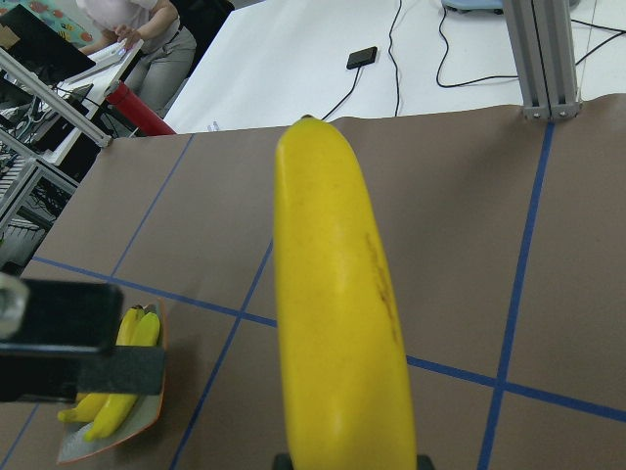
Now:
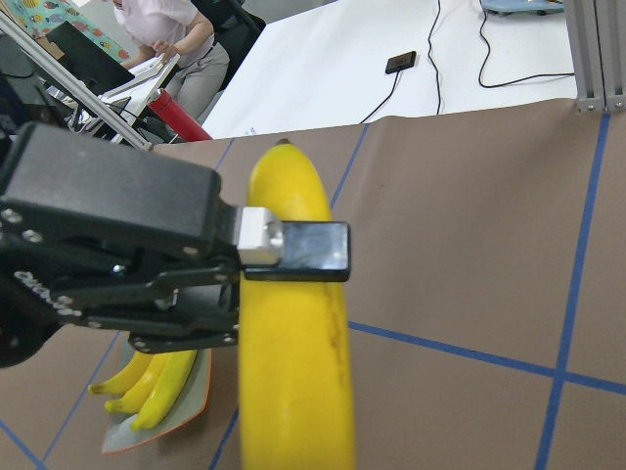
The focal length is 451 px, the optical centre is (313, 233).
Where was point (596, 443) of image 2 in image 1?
[529, 451]
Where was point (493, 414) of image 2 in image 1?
[436, 422]
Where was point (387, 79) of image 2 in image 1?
[349, 75]
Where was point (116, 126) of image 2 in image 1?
[74, 120]
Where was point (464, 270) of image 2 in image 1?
[413, 278]
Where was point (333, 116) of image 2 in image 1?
[295, 111]
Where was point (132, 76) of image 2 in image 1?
[93, 63]
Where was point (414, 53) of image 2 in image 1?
[375, 48]
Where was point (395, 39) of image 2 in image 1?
[356, 33]
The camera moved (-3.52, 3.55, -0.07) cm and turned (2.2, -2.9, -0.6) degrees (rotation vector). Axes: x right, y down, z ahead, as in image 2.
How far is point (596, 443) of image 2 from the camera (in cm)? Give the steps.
Same point in image 1: (529, 451)
Lens distortion: small
Without the rotation = (529, 451) rotated by (-2.2, 2.9, 0.6) degrees = (560, 481)
Shift in y = 481 - 443 = 38 px
Pixels from centre = 481 - 233 = 248 px
Depth = (focal length · move down - pixels from centre · move ahead) / shift = (451 · 3.55 - 248 · (-0.07)) / 38 = (1601.05 - (-17.36)) / 38 = 1618.41 / 38 = 42.6 cm
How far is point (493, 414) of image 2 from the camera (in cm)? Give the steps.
Same point in image 1: (436, 422)
Lens distortion: small
Without the rotation = (436, 422) rotated by (-2.2, 2.9, 0.6) degrees = (461, 447)
Shift in y = 447 - 414 = 33 px
Pixels from centre = 447 - 233 = 214 px
Depth = (focal length · move down - pixels from centre · move ahead) / shift = (451 · 3.55 - 214 · (-0.07)) / 33 = (1601.05 - (-14.98)) / 33 = 1616.03 / 33 = 49.0 cm
